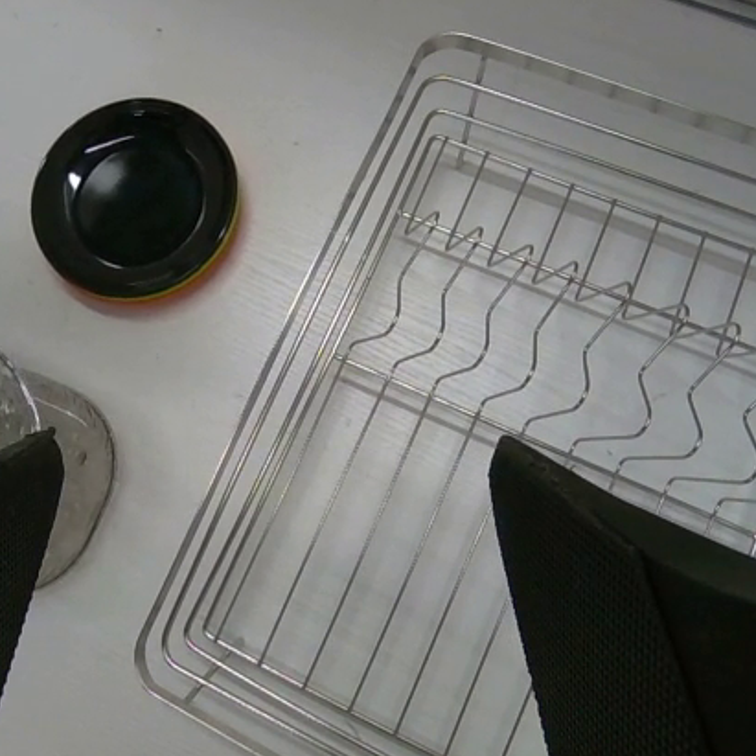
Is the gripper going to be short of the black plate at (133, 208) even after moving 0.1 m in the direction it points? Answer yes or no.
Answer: yes
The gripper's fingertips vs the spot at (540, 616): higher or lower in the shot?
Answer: higher
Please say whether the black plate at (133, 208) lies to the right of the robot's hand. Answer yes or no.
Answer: no
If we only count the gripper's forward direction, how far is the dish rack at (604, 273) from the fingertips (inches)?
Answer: 11.0 in
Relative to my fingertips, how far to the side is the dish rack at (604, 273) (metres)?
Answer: 0.208 m right
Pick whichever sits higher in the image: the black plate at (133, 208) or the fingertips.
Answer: the black plate at (133, 208)
